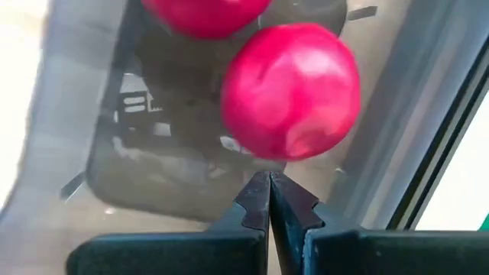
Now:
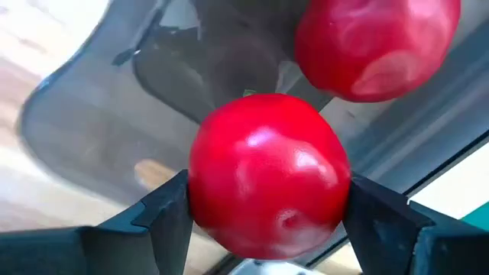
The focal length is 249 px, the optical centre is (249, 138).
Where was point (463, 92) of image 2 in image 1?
[426, 77]
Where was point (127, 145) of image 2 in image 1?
hidden
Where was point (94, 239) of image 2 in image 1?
on the gripper
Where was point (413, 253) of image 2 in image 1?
on the gripper
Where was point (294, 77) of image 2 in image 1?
hidden
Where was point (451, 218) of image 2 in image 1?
on the gripper
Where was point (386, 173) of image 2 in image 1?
[394, 180]
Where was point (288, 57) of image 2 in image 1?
hidden
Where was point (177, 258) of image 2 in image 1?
on the gripper
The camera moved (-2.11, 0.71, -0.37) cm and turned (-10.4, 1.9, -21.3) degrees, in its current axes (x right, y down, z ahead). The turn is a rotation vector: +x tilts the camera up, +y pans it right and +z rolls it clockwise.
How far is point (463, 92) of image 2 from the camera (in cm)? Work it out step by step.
Same point in image 1: (426, 77)
Lens distortion: small
Corrected for the turn = (426, 77) rotated by (10.4, -1.9, 21.3) degrees = (439, 100)
Parallax in x = 439 - 463 = -24 px
Pixels from centre = 439 - 249 = 190 px
Depth = (focal length · move right - pixels from centre · move ahead) / parallax = (249 · (-2.11) - 190 · (-0.37)) / (-24) = (-525.39 - (-70.3)) / (-24) = -455.09 / (-24) = 19.0 cm
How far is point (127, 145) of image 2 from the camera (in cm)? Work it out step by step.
Same point in image 1: hidden, so can't triangulate
Depth by eye ≈ 17.9 cm
